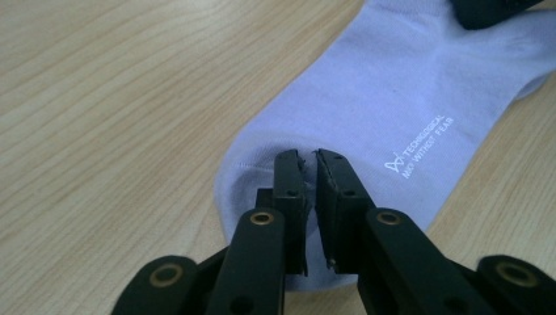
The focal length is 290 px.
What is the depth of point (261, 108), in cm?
13.4
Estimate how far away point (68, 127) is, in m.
0.127
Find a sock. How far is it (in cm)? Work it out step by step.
Pixel: (399, 101)
Edges: (320, 56), (453, 185)
Span in the image = √((453 − 320)² + (185 − 56)²) = 185 px
True span ≈ 8.0 cm
Depth = focal length × true span / span in the image = 290 × 8.0 / 185 = 12.5 cm
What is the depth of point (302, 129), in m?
0.111
